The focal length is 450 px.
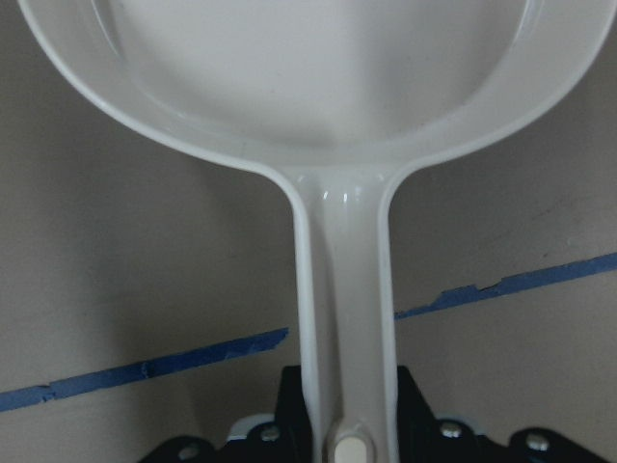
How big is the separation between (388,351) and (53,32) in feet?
0.510

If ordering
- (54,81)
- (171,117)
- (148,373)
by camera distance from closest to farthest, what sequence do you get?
(171,117) < (54,81) < (148,373)

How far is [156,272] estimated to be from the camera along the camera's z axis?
232 millimetres

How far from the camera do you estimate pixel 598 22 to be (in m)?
0.163

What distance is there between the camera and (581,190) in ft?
0.838

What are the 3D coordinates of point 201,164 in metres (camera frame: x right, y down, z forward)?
(-0.057, -0.033, 0.225)

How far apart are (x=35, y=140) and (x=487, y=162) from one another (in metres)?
0.232

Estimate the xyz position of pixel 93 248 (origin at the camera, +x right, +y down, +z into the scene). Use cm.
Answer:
(-11.2, 0.9, 22.7)

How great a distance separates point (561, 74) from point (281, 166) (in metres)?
0.107

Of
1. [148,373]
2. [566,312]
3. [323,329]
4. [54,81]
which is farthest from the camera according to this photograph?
[566,312]

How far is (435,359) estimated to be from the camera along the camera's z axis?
26.2 cm

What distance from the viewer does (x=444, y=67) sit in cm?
19.8

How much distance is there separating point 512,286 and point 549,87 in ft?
0.429

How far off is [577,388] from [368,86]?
0.225 meters

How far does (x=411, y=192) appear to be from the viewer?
0.800ft

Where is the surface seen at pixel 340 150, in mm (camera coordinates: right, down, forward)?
(10, -33, 187)

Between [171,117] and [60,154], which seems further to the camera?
[60,154]

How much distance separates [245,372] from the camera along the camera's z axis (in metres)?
0.247

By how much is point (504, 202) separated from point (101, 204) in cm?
21.3

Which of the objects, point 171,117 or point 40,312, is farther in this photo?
point 40,312

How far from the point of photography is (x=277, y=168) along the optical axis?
147mm

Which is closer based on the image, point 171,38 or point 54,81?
point 171,38

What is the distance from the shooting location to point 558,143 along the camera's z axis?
0.249 metres
